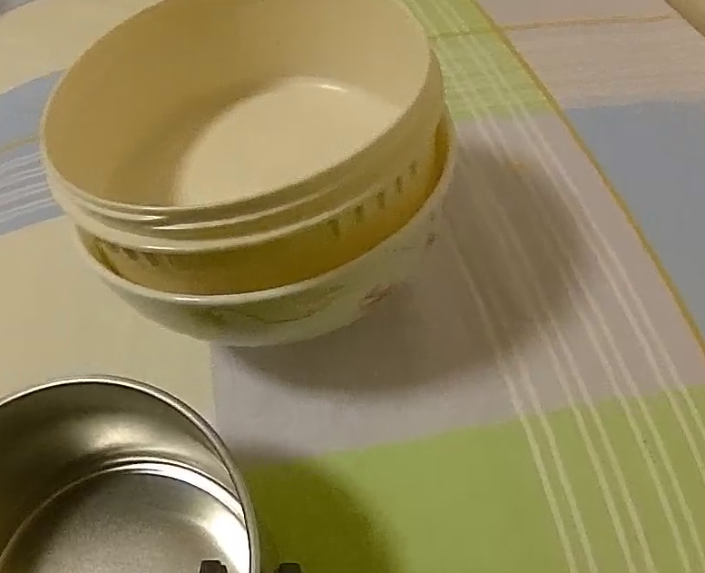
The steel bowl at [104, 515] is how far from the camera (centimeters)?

Approximately 17.0 centimeters

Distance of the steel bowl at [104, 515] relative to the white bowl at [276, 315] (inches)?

Approximately 2.9 inches

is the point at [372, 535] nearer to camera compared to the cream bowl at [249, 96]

Yes

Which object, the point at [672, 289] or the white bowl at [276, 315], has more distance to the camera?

The point at [672, 289]

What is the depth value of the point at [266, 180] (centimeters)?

Approximately 23.9 centimeters

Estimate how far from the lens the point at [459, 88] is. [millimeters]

Approximately 315 millimeters

